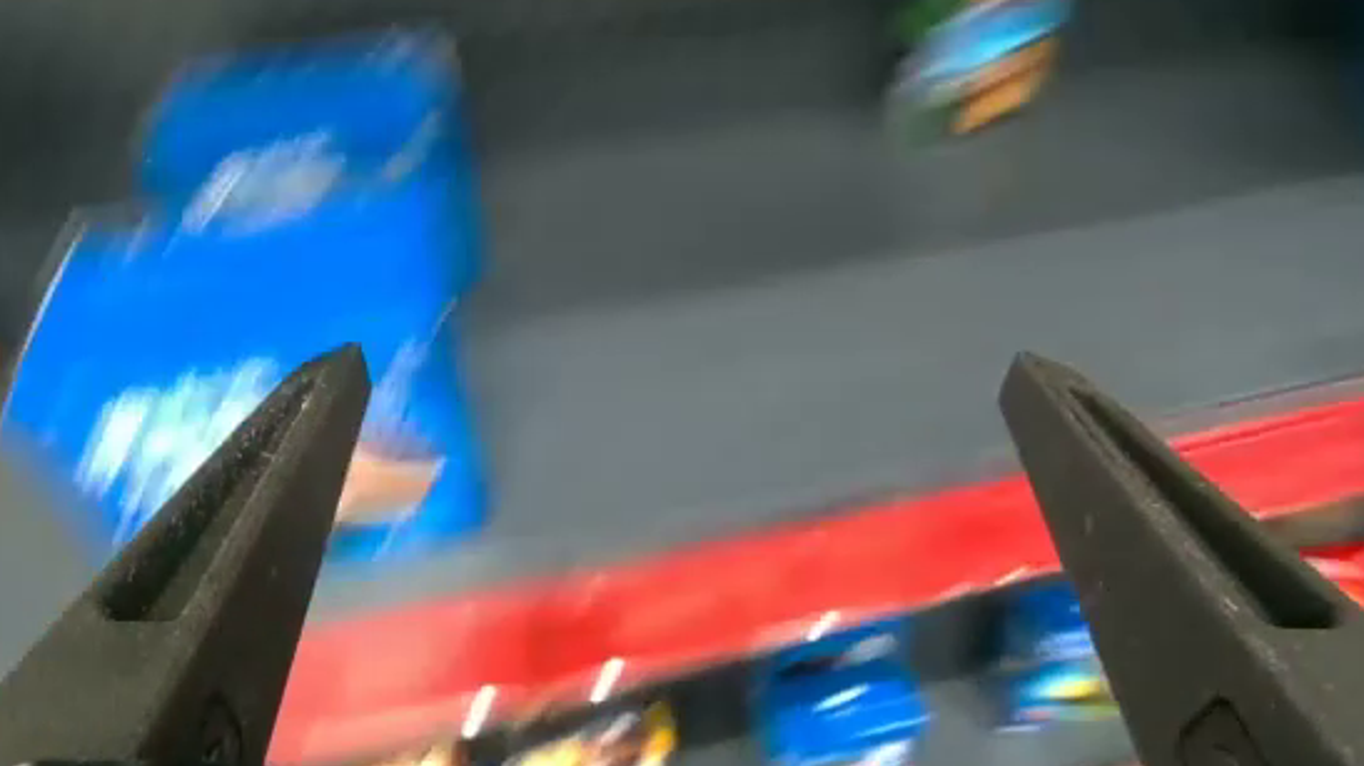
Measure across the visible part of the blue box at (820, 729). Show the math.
Physical span ≈ 9.9 cm
Edge pixels: (764, 743), (924, 706)
Span in the image = √((924 - 764)² + (743 - 706)²) = 164 px
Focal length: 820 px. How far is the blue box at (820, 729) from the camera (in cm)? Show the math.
Depth = focal length × physical span / span in the image = 820 × 9.9 / 164 = 49.5 cm
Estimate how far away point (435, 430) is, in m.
0.224
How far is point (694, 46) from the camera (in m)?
0.446
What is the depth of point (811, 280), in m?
0.351
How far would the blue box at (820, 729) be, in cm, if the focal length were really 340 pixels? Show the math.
Depth = focal length × physical span / span in the image = 340 × 9.9 / 164 = 20.5 cm
